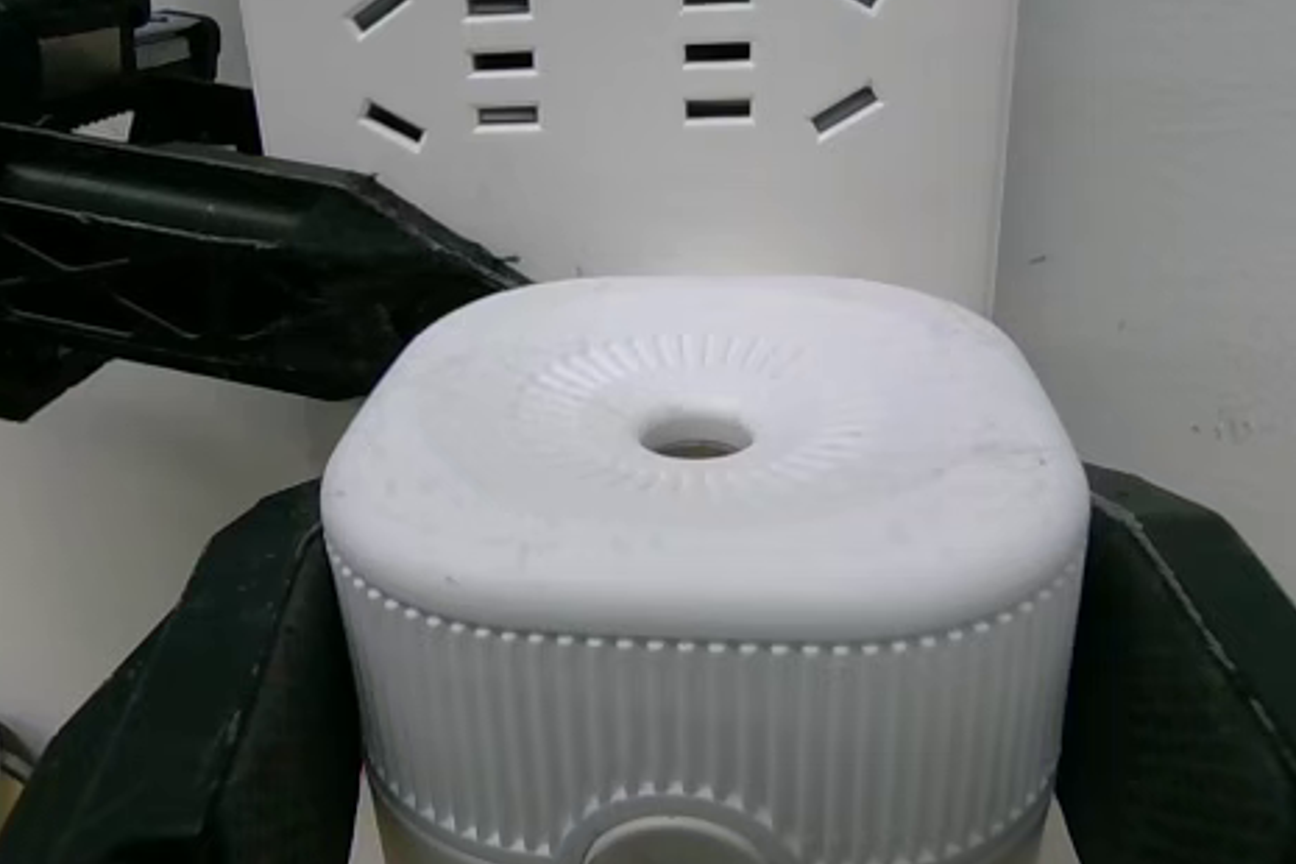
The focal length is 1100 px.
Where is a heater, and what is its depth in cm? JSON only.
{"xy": [700, 550], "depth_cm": 6.7}
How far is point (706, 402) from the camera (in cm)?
8.9
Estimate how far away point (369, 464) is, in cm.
7.8
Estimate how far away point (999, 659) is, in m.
0.068
